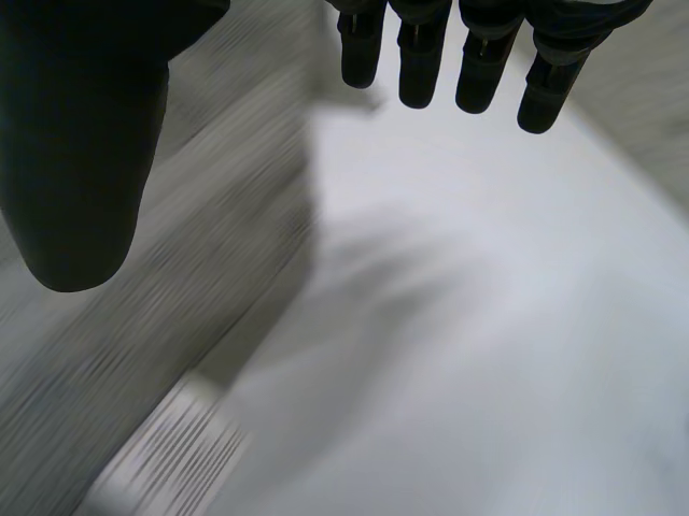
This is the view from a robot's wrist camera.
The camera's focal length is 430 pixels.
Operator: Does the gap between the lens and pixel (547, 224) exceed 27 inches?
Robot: No
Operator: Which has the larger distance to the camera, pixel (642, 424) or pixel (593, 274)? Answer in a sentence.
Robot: Seen from the camera, of pixel (642, 424) and pixel (593, 274) the further one is pixel (593, 274).
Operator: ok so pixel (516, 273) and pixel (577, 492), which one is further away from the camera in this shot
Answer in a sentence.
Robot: Checking pixel (516, 273) against pixel (577, 492), the farther from the camera turns out to be pixel (516, 273).
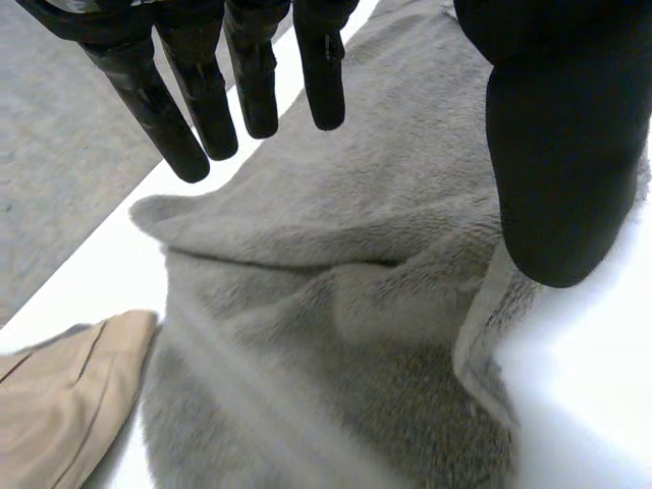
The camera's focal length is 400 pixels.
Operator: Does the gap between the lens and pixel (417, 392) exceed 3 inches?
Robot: Yes
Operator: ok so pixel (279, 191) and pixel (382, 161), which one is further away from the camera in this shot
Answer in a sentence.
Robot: Checking pixel (279, 191) against pixel (382, 161), the farther from the camera turns out to be pixel (279, 191).
